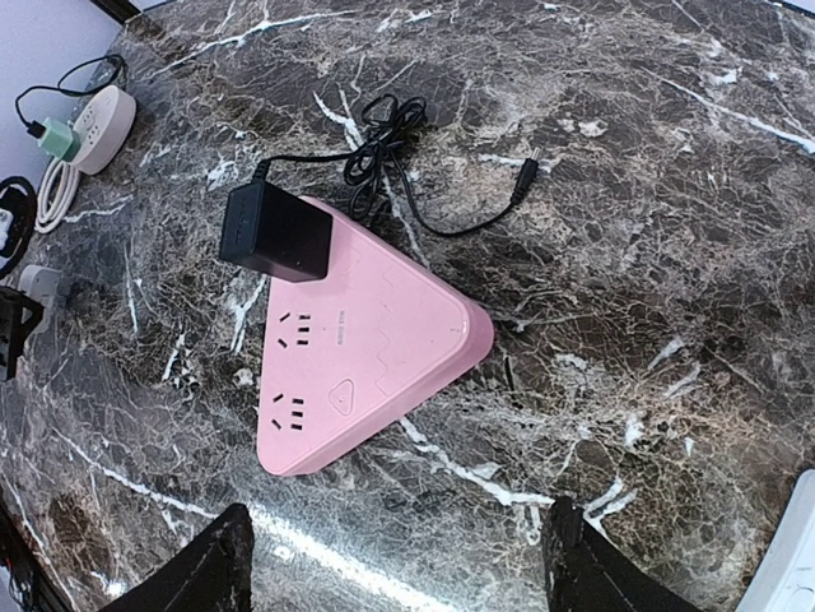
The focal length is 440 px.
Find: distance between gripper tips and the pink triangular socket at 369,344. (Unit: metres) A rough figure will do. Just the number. 0.10
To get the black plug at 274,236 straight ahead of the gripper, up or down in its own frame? up
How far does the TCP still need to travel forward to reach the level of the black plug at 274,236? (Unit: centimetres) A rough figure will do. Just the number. 11
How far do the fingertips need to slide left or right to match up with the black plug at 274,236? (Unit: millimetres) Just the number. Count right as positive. -53
